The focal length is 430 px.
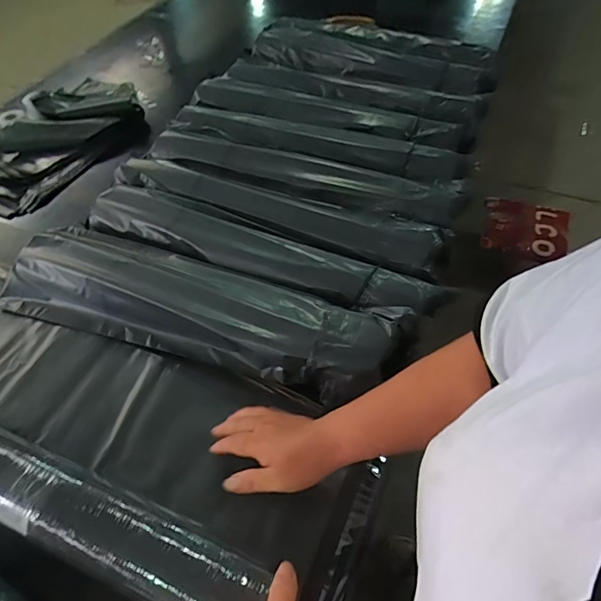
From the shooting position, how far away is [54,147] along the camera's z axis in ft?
3.484

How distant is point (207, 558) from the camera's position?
1.412 feet

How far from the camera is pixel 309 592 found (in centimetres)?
46.3

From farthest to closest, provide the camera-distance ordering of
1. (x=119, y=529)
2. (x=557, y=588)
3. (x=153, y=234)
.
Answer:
(x=153, y=234)
(x=119, y=529)
(x=557, y=588)

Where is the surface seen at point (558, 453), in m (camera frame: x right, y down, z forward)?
(0.133, 0.079, 0.223)

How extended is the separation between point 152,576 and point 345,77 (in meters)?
1.522

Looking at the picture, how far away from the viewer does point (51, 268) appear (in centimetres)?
68.5

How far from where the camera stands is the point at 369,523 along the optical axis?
514mm

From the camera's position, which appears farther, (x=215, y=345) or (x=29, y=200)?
(x=29, y=200)

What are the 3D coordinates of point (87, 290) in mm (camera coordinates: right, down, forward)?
(-333, -16, 673)

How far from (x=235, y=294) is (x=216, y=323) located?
0.058 metres

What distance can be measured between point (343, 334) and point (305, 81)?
102.9 centimetres

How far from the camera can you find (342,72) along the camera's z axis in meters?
1.545

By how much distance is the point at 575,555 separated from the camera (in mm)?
199

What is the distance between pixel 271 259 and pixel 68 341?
34.4cm

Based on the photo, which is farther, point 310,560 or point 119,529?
point 310,560

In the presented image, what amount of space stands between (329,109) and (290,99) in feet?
0.358

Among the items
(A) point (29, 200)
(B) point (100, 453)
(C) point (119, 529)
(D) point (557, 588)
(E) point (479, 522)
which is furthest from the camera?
(A) point (29, 200)

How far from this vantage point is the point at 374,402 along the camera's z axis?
45.4 centimetres

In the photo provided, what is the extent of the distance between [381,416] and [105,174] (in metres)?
0.836

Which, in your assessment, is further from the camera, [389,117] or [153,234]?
[389,117]

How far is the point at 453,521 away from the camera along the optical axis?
0.862 feet

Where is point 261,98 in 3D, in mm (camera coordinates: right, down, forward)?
(-104, -534, 1137)
